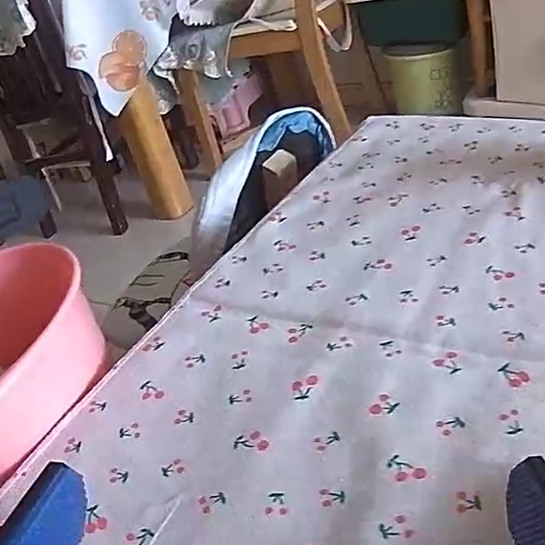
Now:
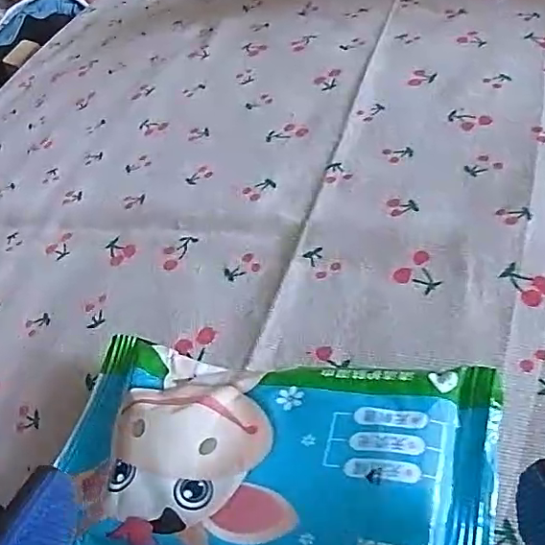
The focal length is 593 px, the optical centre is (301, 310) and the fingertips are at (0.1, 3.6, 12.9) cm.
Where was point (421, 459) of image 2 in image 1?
out of view
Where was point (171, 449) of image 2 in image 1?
out of view
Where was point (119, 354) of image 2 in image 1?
out of view
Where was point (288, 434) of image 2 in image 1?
out of view
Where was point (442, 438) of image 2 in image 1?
out of view
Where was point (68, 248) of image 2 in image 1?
[458, 365]
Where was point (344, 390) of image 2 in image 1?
out of view
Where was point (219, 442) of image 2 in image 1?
out of view
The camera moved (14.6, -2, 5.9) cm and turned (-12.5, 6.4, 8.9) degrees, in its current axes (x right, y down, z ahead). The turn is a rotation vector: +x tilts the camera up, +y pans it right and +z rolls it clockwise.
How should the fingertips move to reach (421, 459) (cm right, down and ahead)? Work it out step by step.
In image 1: out of view, so can't triangulate
Estimated depth ≈ 13.4 cm
Right of the camera ≈ 2.8 cm
Down from the camera ≈ 3.5 cm
From the fingertips = (right, down, depth) - fingertips = (2.8, 3.5, 13.4) - (0.1, 3.6, 12.9) = (2.7, -0.1, 0.5) cm
If I closed now, would that point be between the fingertips? maybe
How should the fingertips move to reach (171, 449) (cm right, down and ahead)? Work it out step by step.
In image 1: out of view, so can't triangulate
Estimated depth ≈ 14.2 cm
Right of the camera ≈ -3.2 cm
Down from the camera ≈ 3.5 cm
From the fingertips = (right, down, depth) - fingertips = (-3.2, 3.5, 14.2) - (0.1, 3.6, 12.9) = (-3.3, -0.1, 1.3) cm
If I closed now, would that point be between the fingertips? maybe
